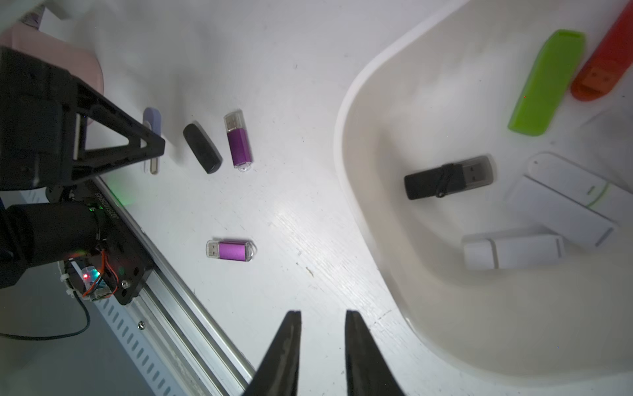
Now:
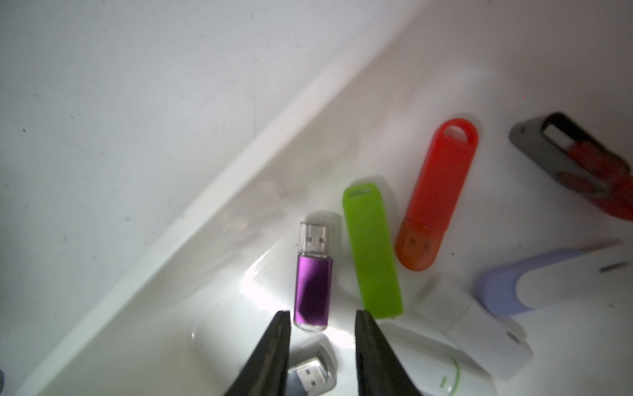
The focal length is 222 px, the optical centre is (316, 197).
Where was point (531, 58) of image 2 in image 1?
out of view
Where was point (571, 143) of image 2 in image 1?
out of view
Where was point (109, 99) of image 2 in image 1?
out of view
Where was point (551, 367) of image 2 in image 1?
out of view
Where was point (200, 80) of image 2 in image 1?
out of view
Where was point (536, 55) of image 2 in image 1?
out of view
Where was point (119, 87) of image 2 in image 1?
out of view
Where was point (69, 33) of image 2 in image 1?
out of view
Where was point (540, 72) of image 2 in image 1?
out of view
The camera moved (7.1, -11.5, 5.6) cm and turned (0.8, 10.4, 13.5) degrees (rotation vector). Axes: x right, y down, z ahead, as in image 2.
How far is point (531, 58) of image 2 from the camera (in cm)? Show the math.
Match in image 1: out of view, so can't triangulate
Estimated depth ≈ 9.4 cm
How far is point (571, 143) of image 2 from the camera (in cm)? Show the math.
Match in image 1: out of view, so can't triangulate
Estimated depth ≈ 8.3 cm
